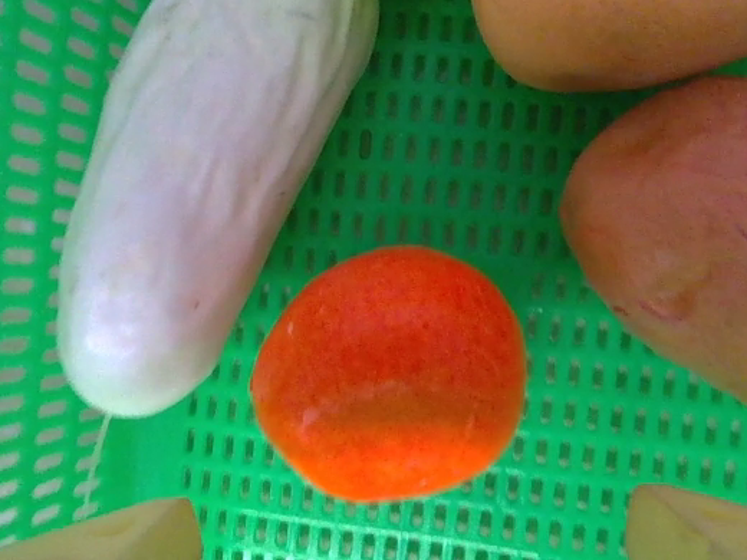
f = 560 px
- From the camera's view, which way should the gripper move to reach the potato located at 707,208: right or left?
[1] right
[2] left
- 1
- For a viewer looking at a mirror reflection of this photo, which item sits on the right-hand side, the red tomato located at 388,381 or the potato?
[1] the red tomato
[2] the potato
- 1
